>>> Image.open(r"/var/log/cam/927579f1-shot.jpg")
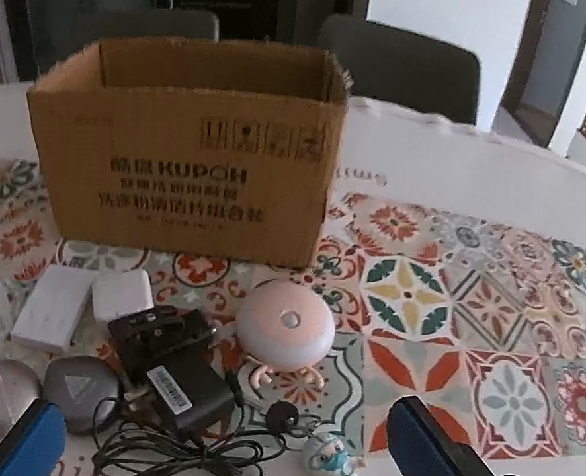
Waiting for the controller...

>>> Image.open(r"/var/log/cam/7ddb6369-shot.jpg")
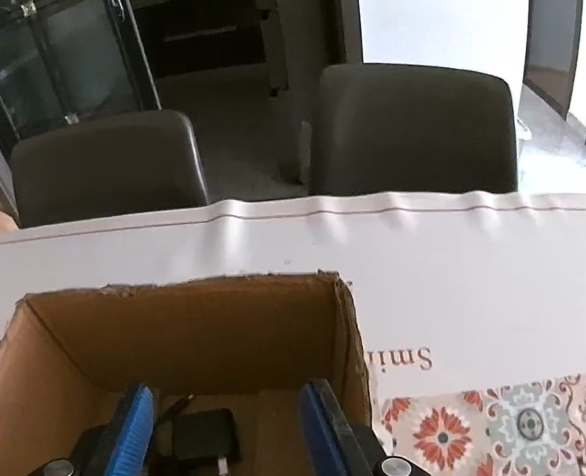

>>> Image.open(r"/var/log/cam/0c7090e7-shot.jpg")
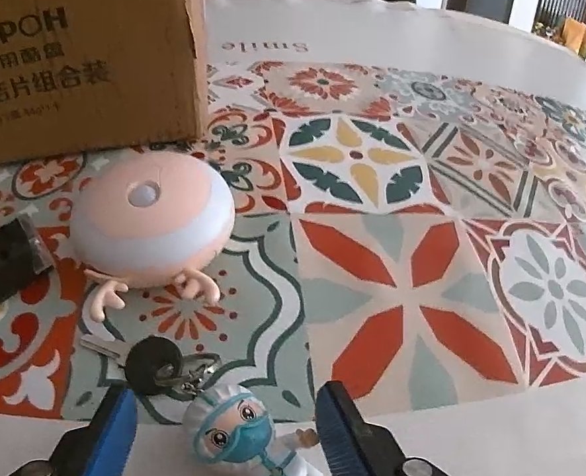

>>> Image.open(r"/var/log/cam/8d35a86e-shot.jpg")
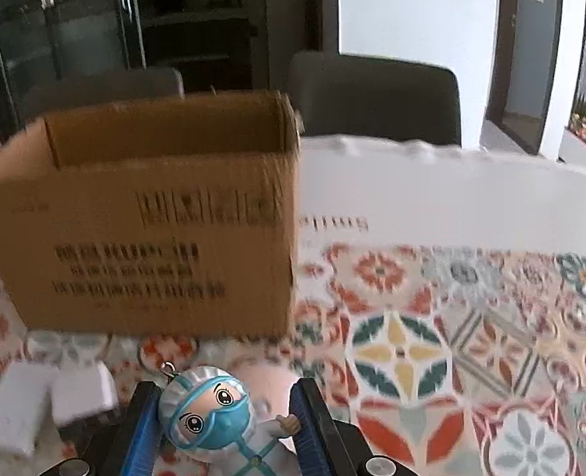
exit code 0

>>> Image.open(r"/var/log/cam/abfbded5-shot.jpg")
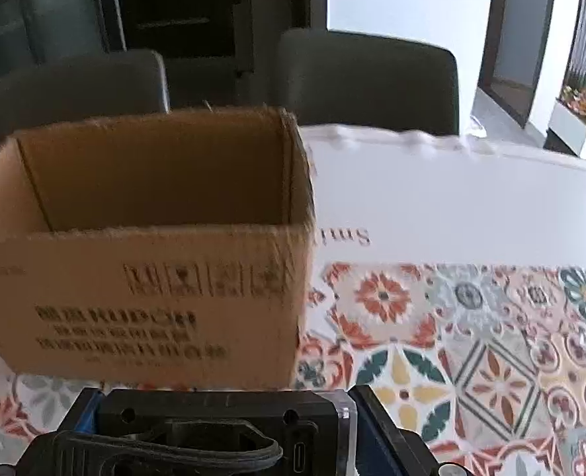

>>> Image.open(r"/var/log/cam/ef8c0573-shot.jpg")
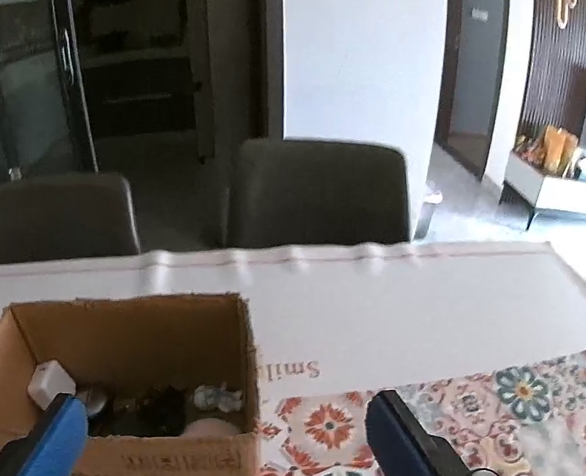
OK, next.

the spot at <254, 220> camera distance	32.4 inches.
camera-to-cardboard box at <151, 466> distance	9.3 inches.
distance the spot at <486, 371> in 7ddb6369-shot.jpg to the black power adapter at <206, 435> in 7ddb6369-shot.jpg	10.3 inches.
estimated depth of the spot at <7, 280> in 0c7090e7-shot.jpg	5.5 inches.
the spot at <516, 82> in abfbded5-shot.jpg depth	115.0 inches.
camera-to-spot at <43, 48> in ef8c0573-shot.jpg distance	45.5 inches.
